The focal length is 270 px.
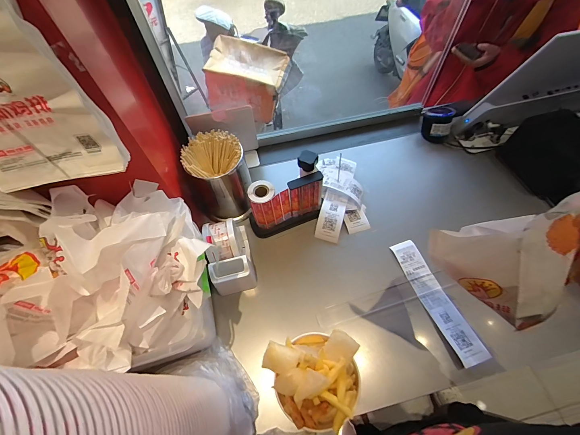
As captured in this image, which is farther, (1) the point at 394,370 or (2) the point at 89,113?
(1) the point at 394,370

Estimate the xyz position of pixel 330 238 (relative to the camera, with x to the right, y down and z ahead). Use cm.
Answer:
(9.3, 4.8, 62.7)

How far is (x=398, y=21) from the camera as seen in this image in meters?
2.284

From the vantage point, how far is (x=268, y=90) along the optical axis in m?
1.429

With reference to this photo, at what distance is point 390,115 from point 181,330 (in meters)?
0.785

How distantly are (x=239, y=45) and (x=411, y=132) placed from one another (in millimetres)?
1128

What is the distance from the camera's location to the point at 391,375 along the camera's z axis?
527 millimetres

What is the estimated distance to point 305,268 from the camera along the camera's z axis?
0.679 m

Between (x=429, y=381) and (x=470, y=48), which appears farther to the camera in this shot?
(x=470, y=48)

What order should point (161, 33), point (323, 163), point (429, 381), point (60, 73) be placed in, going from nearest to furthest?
point (60, 73)
point (429, 381)
point (323, 163)
point (161, 33)

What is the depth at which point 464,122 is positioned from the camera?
724 mm

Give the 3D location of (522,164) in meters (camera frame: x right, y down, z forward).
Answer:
(0.648, -0.148, 0.750)

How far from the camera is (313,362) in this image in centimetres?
40.2

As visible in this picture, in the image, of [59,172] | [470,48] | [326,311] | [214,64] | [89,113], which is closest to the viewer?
[89,113]

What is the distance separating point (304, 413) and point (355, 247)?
1.150 feet

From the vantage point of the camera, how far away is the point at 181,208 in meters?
0.444

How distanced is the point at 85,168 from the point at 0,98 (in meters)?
0.087

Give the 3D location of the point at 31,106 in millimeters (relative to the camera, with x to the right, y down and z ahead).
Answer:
(-254, -109, 264)

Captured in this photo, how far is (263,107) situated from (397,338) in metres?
1.359

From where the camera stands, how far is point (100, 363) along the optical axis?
1.083 ft

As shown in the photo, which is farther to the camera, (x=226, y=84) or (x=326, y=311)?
(x=226, y=84)

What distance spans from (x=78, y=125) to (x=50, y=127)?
3.1 centimetres

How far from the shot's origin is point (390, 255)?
0.609m
